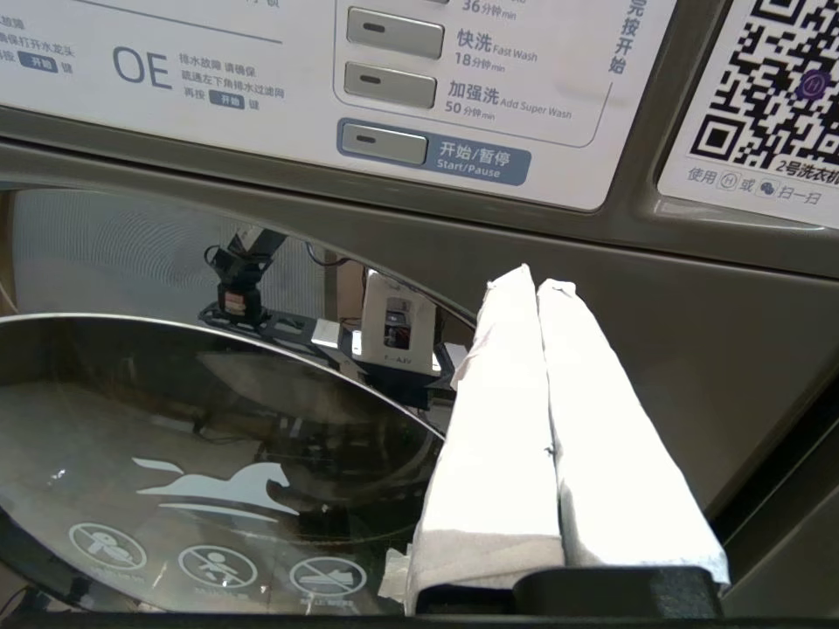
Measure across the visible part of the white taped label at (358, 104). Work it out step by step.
Real span: about 20.3 cm
Edges: (6, 104), (637, 104)
Span in pixels = 637 - 6 = 631 px
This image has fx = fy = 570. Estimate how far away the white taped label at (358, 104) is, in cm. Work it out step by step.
Depth = focal length * real span / span in pixels = 570 * 20.3 / 631 = 18.3 cm
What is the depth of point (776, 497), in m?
0.370
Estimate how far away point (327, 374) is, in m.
0.292
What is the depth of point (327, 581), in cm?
42.1
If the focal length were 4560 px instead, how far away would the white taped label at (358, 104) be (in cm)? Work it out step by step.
Depth = focal length * real span / span in pixels = 4560 * 20.3 / 631 = 146.7 cm
